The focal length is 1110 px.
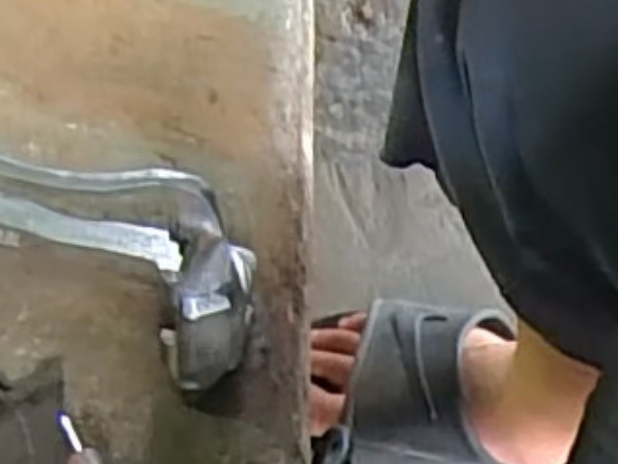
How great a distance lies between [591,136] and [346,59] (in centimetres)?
60.1

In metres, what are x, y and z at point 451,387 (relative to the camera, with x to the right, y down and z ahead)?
(0.083, 0.090, 0.656)

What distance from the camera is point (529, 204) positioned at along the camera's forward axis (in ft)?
1.26

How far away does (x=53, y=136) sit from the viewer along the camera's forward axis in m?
0.56

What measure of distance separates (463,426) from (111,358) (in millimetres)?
246

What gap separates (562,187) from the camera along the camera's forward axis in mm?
360

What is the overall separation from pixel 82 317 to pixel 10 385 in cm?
4.6

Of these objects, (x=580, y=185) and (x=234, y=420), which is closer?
(x=580, y=185)

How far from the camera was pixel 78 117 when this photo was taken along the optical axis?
567 millimetres

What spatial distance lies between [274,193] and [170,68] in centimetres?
9.7

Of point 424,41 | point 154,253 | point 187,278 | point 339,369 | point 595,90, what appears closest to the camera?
point 595,90

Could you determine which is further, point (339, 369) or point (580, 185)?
point (339, 369)

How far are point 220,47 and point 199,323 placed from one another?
207mm

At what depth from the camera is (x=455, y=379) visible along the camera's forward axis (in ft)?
2.16

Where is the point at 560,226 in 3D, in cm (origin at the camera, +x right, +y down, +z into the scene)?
(8.4, -0.2, 37.9)

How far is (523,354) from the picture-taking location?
0.62 m

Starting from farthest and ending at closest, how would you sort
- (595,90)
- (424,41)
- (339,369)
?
1. (339,369)
2. (424,41)
3. (595,90)

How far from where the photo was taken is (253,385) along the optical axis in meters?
0.49

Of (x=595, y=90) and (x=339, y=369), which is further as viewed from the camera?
(x=339, y=369)

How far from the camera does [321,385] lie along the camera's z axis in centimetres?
70.9

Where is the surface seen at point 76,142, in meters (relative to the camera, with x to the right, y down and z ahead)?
(-0.120, -0.046, 0.563)

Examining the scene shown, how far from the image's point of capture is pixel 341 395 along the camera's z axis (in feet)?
2.27
